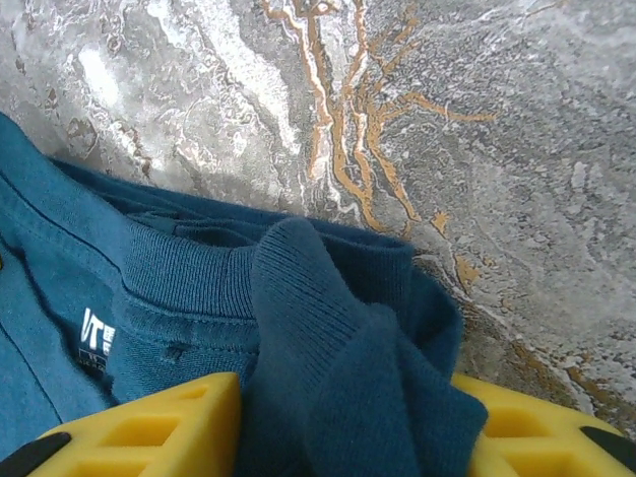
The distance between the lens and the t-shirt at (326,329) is 66 millimeters.
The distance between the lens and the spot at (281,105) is 113 millimeters.
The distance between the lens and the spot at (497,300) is 86 millimeters.
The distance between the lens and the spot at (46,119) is 175 millimeters.
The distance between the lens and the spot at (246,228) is 111 millimeters.
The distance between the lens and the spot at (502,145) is 85 millimeters.
